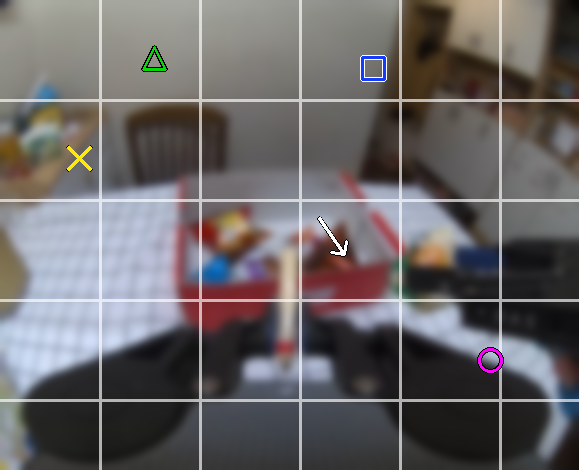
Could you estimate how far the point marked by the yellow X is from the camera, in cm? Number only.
63.1
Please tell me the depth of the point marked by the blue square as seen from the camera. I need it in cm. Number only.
104.5
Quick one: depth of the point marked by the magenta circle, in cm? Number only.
31.8
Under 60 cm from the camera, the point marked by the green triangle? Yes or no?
no
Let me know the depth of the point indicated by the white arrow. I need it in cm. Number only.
33.9
